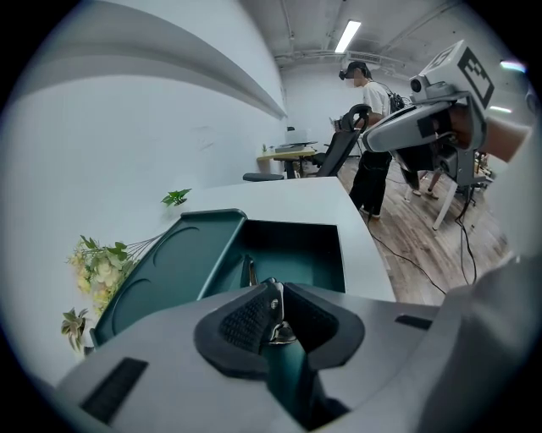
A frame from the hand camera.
Which is farther from the spot the photo was taken from, pixel x=330, y=162 or pixel x=279, y=148?
Answer:
Pixel x=279, y=148
Estimate depth: pixel x=283, y=172. (Unit: inches) Round it.
Answer:
About 100 inches
Estimate the camera's range to pixel x=267, y=133. (Unit: inches) Round it.
Answer:
About 65 inches
What's the straight distance from pixel x=187, y=181 over to pixel x=330, y=162 in inches? Round it.
Answer:
About 31 inches
From the camera's point of view, is pixel x=171, y=297 more than 2 inches away?
Answer:
Yes
whats closer to the camera pixel x=187, y=181 or pixel x=165, y=137
Answer:
Pixel x=165, y=137
